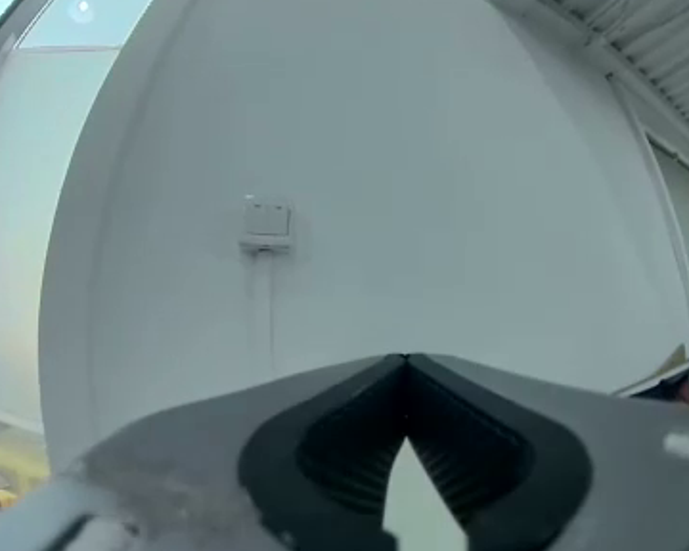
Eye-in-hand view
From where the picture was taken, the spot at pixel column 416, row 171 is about 59 centimeters away.
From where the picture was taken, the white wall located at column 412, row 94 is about 61 centimeters away.
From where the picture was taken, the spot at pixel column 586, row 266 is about 69 centimeters away.
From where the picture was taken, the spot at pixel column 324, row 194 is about 53 centimeters away.
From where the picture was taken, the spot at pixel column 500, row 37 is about 78 centimeters away.
